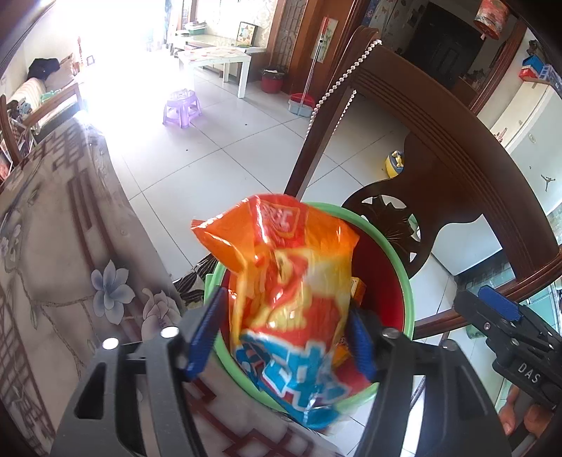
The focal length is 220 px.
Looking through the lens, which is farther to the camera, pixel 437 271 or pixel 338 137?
pixel 338 137

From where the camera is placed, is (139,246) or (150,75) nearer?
(139,246)

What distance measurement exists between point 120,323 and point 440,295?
1594 mm

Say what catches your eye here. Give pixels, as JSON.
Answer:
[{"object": "clothed table", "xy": [70, 253]}]

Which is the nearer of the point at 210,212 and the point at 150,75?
the point at 210,212

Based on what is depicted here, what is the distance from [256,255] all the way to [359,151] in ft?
5.878

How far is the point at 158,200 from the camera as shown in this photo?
103.1 centimetres

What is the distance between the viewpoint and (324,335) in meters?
0.088

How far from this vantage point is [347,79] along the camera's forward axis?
22.1 cm

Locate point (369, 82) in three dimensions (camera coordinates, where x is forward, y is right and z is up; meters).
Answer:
(0.211, 0.115, 0.202)

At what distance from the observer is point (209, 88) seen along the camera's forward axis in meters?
1.717

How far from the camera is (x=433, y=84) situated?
0.532 feet

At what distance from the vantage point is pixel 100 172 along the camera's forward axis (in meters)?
0.222

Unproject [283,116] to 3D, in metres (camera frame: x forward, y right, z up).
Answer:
(1.628, 0.023, 1.014)

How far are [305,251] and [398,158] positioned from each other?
1.677m

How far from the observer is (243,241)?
0.113 m

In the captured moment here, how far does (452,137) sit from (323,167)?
1289mm

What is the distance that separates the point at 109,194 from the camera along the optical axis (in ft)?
0.696
